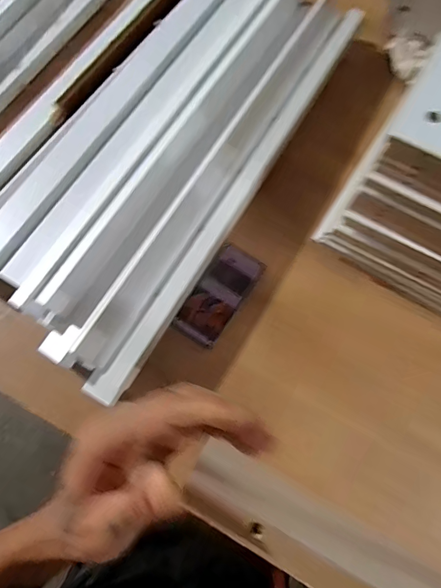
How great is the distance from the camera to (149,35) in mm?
719

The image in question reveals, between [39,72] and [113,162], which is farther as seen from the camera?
[39,72]

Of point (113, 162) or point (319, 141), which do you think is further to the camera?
point (319, 141)

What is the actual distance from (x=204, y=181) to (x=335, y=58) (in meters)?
0.343

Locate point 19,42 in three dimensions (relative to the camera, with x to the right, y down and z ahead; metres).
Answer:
(-0.393, -0.491, 0.734)

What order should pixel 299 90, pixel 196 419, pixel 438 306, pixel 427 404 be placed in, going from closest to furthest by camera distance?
pixel 196 419 → pixel 427 404 → pixel 438 306 → pixel 299 90

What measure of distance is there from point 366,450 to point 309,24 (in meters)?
0.732

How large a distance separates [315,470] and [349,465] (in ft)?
0.147

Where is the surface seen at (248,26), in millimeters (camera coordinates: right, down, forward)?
(50, -476, 669)

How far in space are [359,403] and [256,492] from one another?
0.183 meters

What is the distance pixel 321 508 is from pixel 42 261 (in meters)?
0.498

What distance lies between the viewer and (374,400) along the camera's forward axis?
0.504 metres

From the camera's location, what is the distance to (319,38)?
27.00 inches

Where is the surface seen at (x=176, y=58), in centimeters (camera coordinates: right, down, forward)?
(-7.8, -41.5, 66.4)

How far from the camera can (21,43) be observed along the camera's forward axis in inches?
28.91

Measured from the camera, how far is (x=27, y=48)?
73.9 cm

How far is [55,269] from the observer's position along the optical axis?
525mm

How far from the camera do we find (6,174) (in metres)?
0.660

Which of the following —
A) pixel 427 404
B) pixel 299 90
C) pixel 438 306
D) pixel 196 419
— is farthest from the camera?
pixel 299 90

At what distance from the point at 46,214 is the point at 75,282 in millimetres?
126

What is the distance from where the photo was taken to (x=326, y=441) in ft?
1.669

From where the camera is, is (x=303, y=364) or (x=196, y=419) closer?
(x=196, y=419)

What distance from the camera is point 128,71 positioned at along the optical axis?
0.675 meters
